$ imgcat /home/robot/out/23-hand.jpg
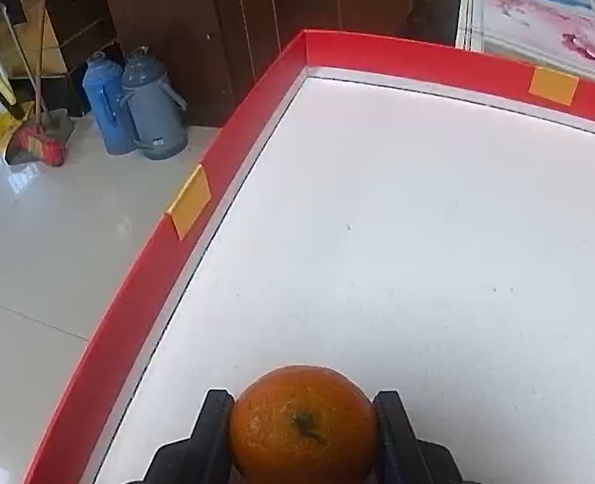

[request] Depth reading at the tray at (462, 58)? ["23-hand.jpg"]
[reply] Approximately 22.6 centimetres.
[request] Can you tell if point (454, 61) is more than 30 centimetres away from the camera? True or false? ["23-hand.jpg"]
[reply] False.
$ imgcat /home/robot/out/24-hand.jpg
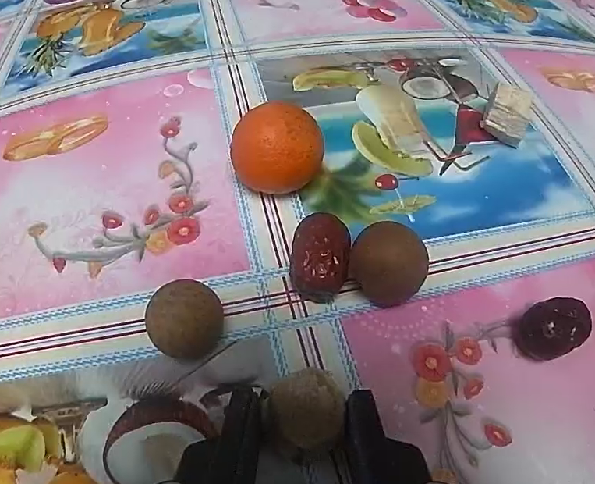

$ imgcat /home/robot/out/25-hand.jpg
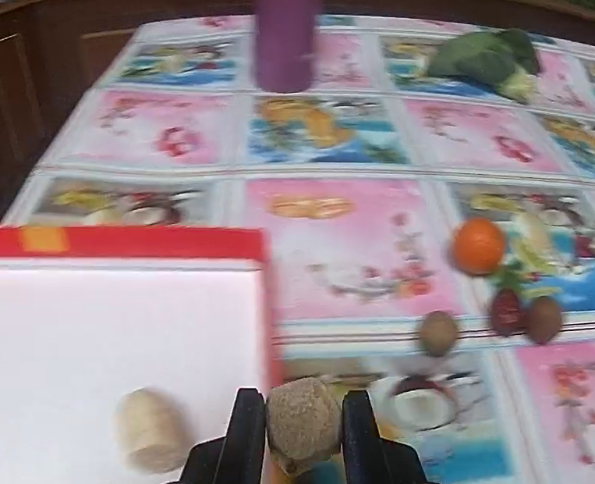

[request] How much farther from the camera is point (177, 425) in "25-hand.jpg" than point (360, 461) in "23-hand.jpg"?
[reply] 7.7 centimetres.
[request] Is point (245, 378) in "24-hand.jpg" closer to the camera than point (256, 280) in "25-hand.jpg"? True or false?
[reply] True.
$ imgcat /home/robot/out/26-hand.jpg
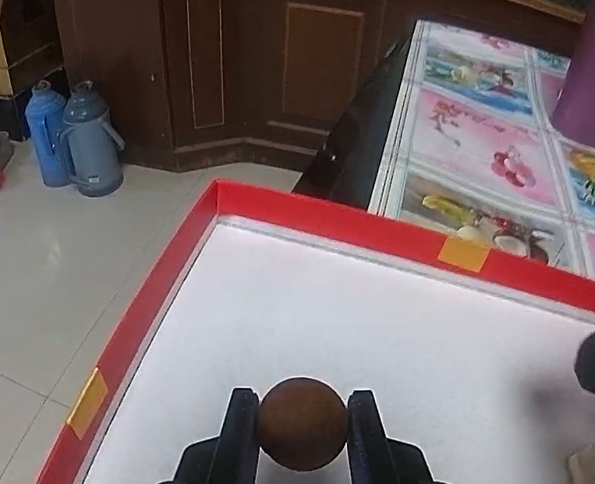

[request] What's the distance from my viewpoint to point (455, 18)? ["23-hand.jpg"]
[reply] Approximately 33.4 centimetres.
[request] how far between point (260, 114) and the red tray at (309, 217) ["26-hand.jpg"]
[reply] Approximately 139.6 centimetres.
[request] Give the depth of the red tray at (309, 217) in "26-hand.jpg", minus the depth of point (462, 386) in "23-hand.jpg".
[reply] 12.0 centimetres.
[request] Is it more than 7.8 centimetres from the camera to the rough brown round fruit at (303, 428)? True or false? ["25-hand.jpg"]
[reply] True.
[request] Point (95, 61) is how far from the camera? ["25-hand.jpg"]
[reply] Approximately 128.6 centimetres.
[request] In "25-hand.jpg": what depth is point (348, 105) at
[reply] Approximately 44.4 centimetres.
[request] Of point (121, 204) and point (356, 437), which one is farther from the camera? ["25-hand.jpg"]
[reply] Point (121, 204).
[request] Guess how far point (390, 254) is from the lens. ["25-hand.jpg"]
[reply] Approximately 28.8 centimetres.
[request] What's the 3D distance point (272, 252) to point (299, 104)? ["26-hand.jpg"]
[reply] Approximately 133.4 centimetres.
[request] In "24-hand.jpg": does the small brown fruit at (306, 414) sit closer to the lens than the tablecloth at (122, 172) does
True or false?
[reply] True.
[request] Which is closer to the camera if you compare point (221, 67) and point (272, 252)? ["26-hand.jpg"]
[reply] Point (272, 252).
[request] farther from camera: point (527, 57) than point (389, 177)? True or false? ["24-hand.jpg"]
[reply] True.
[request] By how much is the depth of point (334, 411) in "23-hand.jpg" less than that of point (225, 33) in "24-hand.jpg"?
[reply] 16.3 centimetres.
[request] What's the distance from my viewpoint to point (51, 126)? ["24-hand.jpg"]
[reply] Approximately 20.9 centimetres.
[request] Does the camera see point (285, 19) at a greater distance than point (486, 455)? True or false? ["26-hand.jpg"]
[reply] True.
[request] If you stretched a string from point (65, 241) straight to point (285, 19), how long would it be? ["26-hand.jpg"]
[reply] Approximately 94.0 centimetres.
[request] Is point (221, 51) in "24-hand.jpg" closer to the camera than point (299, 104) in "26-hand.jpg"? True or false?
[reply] True.
